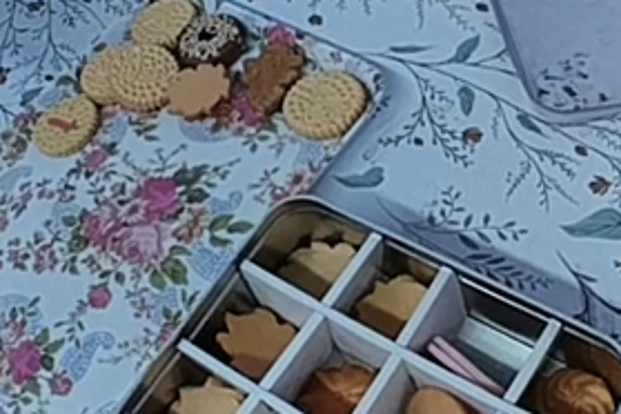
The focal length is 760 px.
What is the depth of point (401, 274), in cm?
35.3
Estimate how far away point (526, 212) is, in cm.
39.2
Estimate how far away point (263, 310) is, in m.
0.353
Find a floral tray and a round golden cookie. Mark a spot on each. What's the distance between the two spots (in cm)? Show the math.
Floral tray: pixel (50, 277), depth ≈ 41.1 cm
Round golden cookie: pixel (323, 105), depth ≈ 43.7 cm
Difference across the image ≈ 18.7 cm
Depth difference = 43.7 − 41.1 = 2.6 cm
Total distance = √(difference across the image² + depth difference²) = √(18.7² + 2.6²) = 18.9 cm
